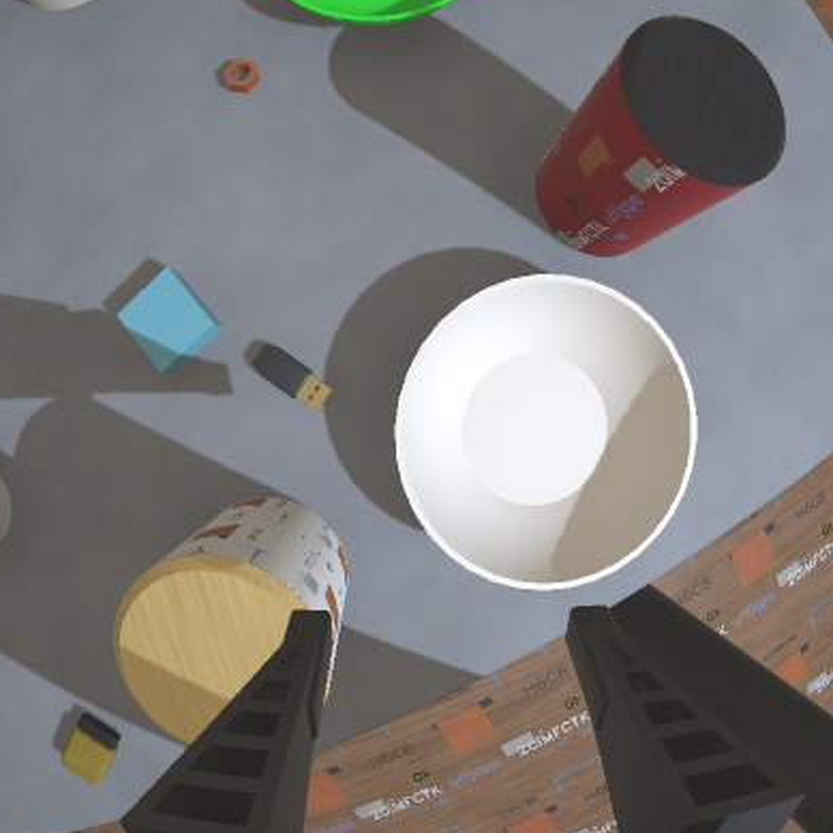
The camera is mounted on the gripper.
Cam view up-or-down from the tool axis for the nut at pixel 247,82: up
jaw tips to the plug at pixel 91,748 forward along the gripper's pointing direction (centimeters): 7.4
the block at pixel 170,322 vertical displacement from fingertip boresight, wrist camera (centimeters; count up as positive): 5.6
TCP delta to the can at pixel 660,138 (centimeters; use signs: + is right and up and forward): 6.7, 12.7, 5.9
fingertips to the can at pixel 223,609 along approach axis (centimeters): 2.3
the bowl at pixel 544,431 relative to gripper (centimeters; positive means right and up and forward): 5.4, 0.1, 14.3
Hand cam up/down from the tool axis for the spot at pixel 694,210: up
